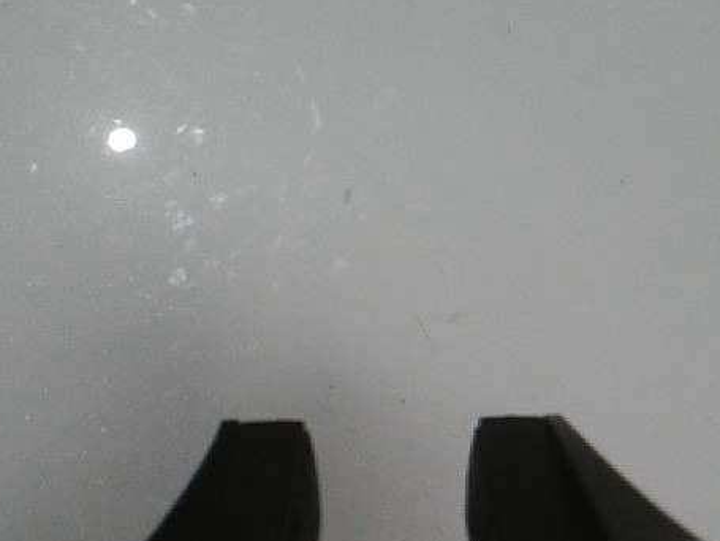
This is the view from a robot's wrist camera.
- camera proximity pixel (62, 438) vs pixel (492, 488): Pixel (492, 488)
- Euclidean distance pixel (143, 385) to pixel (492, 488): 0.194 m
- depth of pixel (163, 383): 0.267 m
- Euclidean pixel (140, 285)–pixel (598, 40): 0.215 m
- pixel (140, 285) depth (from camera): 0.280 m
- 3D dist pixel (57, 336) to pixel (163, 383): 0.041 m
